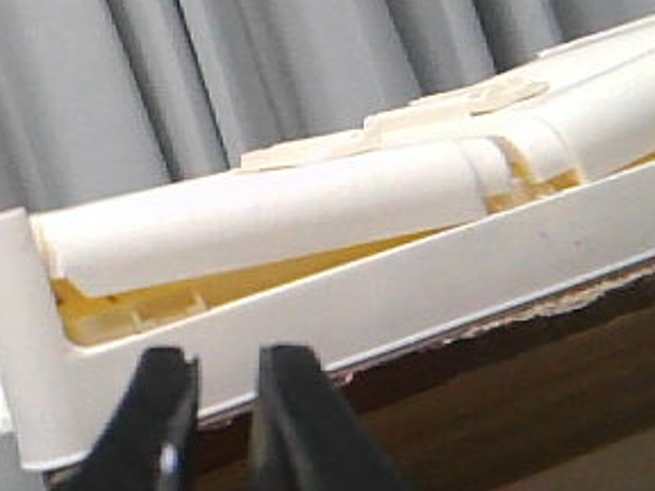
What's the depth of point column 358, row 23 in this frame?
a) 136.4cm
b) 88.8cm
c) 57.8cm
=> b
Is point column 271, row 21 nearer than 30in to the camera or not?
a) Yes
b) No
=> b
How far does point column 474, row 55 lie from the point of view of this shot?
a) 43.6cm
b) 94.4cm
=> b
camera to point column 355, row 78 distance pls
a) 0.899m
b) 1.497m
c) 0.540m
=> a
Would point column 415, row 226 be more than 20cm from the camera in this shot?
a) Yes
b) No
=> a
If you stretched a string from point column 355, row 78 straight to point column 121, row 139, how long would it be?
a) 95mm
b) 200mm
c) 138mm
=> b
